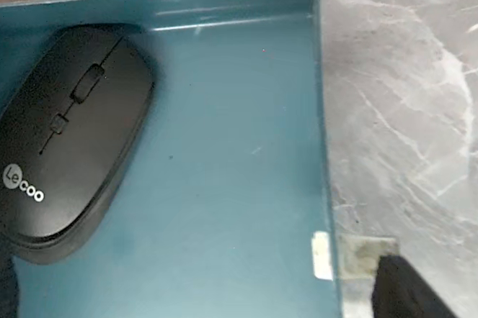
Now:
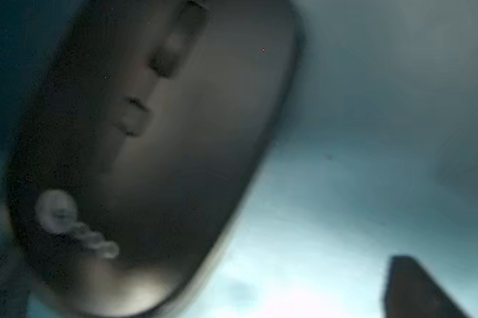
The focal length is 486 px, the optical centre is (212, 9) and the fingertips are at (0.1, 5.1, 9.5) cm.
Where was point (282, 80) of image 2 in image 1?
[142, 107]
